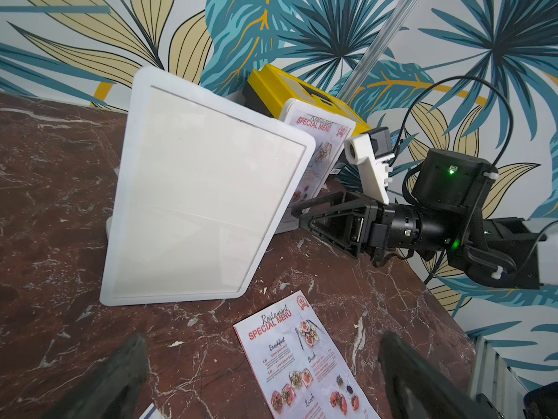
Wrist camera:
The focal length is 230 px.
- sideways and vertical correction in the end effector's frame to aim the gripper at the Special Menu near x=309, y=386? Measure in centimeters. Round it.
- Right by 6 cm / down by 24 cm
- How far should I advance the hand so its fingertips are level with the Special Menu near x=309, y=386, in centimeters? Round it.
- 11 cm
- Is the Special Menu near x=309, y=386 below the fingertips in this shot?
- Yes
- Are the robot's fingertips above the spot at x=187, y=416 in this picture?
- Yes
